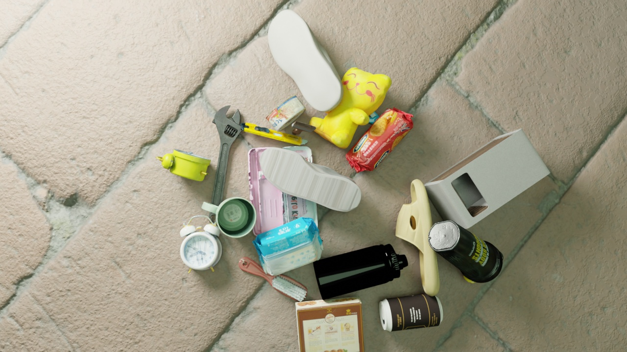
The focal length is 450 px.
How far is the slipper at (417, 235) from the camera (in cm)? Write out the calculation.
Edges: (415, 179), (430, 296)
Actual size across the line of sight ~ 26.2 cm
Size in pixels = sqrt((430 - 415)**2 + (296 - 179)**2) = 118 px
Depth = focal length * actual size / size in pixels = 450 * 26.2 / 118 = 99.9 cm
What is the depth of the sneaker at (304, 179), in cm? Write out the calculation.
Edges: (259, 156), (358, 204)
Actual size across the line of sight ~ 24.4 cm
Size in pixels = sqrt((358 - 259)**2 + (204 - 156)**2) = 110 px
Depth = focal length * actual size / size in pixels = 450 * 24.4 / 110 = 99.8 cm
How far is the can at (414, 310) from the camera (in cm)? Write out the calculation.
Edges: (379, 316), (442, 308)
Actual size across the line of sight ~ 14.1 cm
Size in pixels = sqrt((442 - 379)**2 + (316 - 308)**2) = 64 px
Depth = focal length * actual size / size in pixels = 450 * 14.1 / 64 = 99.1 cm
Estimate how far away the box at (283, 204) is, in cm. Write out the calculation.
Edges: (255, 147), (255, 236)
Actual size across the line of sight ~ 20.1 cm
Size in pixels = 236 - 147 = 89 px
Depth = focal length * actual size / size in pixels = 450 * 20.1 / 89 = 101.6 cm
